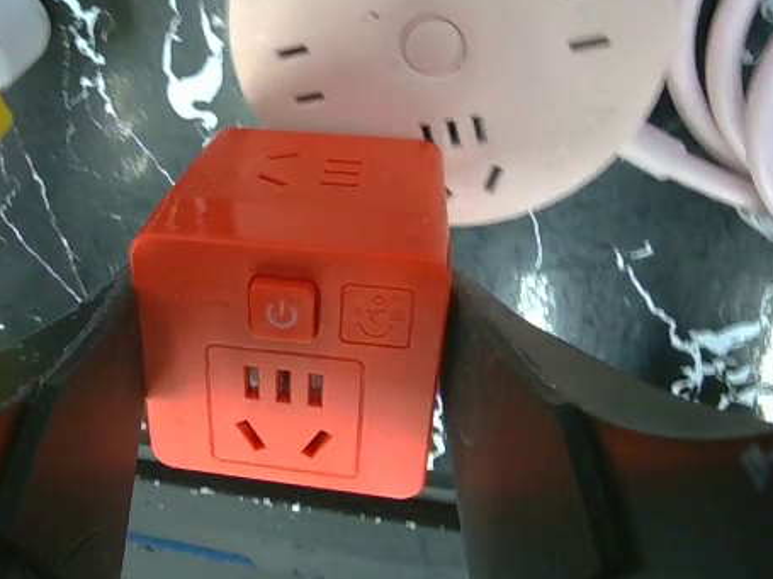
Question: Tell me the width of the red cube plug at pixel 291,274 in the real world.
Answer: 5.6 cm

